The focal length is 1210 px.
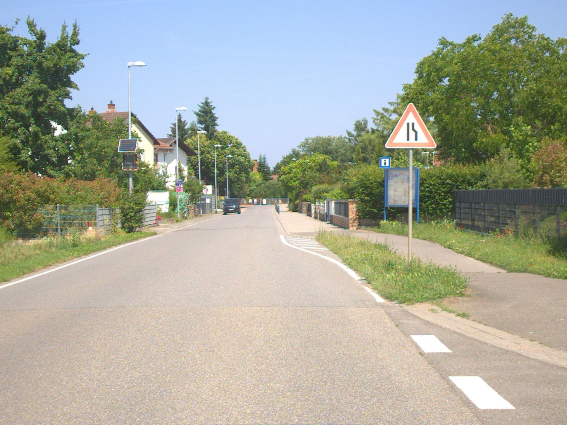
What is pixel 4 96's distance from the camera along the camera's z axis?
5582cm

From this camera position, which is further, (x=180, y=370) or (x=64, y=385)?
(x=180, y=370)

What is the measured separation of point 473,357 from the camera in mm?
11410

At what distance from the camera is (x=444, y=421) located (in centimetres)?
822

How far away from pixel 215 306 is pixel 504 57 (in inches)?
1576

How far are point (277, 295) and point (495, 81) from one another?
4074 centimetres

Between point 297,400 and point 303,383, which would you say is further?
point 303,383

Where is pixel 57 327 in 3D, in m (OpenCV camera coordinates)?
(-2.62, 1.33, 14.06)

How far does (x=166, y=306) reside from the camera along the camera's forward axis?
53.5ft

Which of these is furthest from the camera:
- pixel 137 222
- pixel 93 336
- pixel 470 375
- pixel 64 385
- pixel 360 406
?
pixel 137 222

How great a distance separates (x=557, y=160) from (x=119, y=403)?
2842cm

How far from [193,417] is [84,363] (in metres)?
2.85

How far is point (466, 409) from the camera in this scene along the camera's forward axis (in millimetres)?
8639

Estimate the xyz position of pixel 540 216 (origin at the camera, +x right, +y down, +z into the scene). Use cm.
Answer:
(714, 11, 3389)

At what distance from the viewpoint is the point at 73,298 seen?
1820cm

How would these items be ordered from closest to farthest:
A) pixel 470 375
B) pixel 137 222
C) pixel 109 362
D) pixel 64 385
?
pixel 64 385
pixel 470 375
pixel 109 362
pixel 137 222

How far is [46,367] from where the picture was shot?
10718 millimetres

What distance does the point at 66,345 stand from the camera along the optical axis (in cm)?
1229

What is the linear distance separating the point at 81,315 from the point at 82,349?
346 centimetres

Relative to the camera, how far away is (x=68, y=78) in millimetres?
57014

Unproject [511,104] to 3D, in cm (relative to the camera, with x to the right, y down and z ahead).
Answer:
(1046, -491, 5579)

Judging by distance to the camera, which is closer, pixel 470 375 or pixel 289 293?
pixel 470 375

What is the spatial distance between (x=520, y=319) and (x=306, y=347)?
359cm
